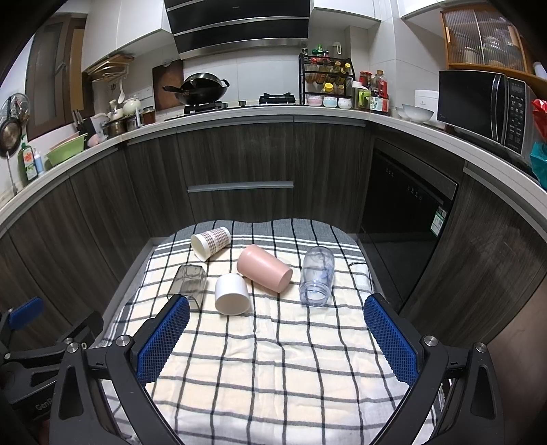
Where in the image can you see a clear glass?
(317, 276)

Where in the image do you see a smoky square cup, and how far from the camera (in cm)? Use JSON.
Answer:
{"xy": [189, 283], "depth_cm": 43.6}

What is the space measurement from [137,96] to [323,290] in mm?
1860

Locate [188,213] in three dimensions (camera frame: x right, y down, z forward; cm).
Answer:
(-52.9, -13.2, 118.9)

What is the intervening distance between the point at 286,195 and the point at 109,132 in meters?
1.497

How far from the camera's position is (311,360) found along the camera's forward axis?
0.313 m

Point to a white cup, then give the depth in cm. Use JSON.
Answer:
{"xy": [232, 294], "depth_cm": 36.7}

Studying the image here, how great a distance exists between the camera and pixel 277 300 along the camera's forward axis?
431 mm

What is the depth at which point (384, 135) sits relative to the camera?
785 mm

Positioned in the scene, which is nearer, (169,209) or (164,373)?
(164,373)

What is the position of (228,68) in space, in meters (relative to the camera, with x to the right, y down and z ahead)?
(-0.348, -1.192, 1.135)

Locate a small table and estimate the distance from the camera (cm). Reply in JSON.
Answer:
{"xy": [362, 264], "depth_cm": 50.3}

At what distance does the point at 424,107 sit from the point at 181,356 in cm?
129.3

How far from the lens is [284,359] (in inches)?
12.50

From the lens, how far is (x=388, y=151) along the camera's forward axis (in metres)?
0.763

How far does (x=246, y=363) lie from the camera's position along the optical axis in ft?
1.026

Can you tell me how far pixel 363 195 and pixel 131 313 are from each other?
1.166 meters

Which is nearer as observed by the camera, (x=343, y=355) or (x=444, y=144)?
(x=343, y=355)

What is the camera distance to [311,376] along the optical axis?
0.290m

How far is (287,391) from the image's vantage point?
10.57 inches

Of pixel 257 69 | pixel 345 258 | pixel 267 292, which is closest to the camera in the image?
pixel 267 292

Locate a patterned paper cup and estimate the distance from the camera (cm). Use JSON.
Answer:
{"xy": [210, 241], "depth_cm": 51.2}

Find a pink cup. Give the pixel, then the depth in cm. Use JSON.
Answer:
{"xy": [265, 268], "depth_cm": 42.9}
